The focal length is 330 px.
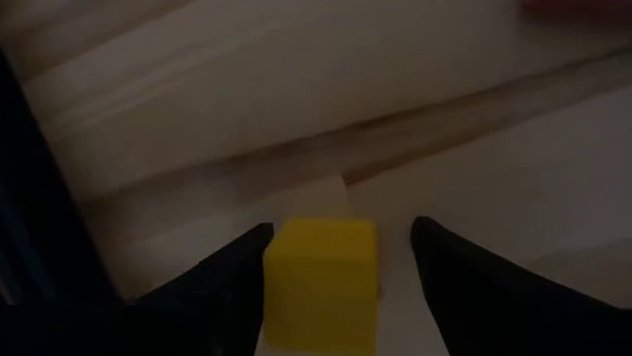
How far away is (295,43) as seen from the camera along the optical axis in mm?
98

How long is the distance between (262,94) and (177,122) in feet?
0.104

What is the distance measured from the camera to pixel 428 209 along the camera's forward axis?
0.102 meters

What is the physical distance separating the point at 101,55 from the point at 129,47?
1.1cm

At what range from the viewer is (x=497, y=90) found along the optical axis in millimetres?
92

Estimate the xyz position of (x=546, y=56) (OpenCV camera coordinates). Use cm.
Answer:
(6.2, -3.3, 8.8)

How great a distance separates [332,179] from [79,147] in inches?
3.66

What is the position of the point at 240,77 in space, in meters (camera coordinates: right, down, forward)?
(-0.024, -0.031, 0.103)

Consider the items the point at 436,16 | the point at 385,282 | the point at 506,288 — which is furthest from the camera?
the point at 385,282

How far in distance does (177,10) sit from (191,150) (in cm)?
4.3

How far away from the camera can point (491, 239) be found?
0.101 meters

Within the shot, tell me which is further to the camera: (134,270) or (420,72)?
(134,270)

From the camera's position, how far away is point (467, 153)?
0.318ft

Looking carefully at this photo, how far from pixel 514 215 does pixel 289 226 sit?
69 mm

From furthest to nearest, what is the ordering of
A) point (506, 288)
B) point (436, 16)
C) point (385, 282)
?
point (385, 282)
point (436, 16)
point (506, 288)

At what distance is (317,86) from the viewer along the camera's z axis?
0.327 feet

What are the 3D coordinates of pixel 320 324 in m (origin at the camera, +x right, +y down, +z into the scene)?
(0.001, 0.037, 0.082)

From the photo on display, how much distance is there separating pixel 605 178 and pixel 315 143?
3.29 inches

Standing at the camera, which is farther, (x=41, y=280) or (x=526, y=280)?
(x=41, y=280)

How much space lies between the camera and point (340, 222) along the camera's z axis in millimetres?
106

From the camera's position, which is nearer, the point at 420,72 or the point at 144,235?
the point at 420,72

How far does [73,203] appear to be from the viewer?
0.123 m

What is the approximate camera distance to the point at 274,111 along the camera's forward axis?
104 mm
